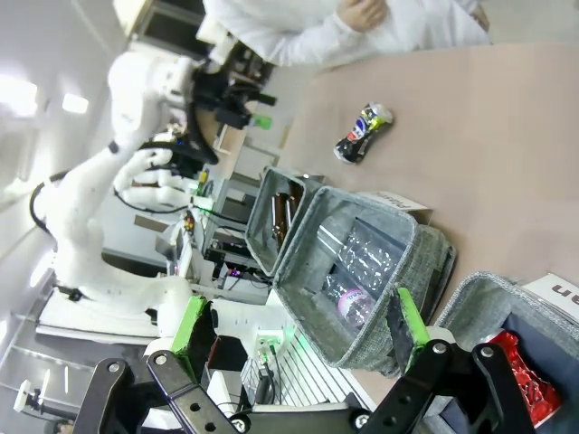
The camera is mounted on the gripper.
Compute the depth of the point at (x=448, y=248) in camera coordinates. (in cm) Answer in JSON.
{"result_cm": 40.4}

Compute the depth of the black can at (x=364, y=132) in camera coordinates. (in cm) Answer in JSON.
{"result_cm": 60.9}

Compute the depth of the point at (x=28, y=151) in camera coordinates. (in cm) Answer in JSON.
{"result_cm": 247.6}

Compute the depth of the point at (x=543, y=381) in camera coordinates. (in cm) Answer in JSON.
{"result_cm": 24.0}

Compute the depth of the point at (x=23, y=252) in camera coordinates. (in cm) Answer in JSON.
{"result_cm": 277.6}

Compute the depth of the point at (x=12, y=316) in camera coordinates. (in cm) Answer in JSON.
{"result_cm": 258.6}

